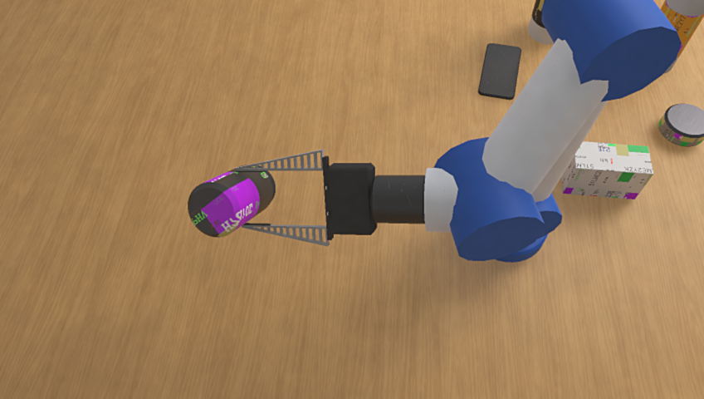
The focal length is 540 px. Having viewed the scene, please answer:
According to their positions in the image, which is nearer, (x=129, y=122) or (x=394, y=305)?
(x=394, y=305)

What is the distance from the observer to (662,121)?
3.429ft

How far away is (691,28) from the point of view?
3.409ft

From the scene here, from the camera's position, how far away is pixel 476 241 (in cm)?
61.7

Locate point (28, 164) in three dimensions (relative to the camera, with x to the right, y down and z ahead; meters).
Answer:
(-0.652, -0.071, 1.091)

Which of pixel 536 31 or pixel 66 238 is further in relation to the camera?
pixel 536 31

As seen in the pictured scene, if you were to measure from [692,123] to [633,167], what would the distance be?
21.3cm

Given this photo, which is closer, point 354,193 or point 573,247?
point 354,193

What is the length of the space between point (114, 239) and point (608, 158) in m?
0.890

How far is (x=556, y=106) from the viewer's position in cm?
58.3

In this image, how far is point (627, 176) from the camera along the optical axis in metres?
0.928

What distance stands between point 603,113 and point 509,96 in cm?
18.9

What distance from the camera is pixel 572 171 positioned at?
946mm

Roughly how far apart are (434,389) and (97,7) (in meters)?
1.198

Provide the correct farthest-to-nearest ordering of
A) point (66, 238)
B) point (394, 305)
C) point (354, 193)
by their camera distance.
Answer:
point (66, 238) → point (394, 305) → point (354, 193)

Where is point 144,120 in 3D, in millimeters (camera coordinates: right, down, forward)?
(-437, -165, 1138)

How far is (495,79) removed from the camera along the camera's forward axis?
3.750ft

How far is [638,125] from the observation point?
107.2 centimetres

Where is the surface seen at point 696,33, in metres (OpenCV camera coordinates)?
(0.763, -0.367, 1.199)

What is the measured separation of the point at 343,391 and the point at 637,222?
591mm

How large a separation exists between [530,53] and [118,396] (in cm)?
104.1

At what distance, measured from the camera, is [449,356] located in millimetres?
848

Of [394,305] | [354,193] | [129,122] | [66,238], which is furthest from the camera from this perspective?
[129,122]
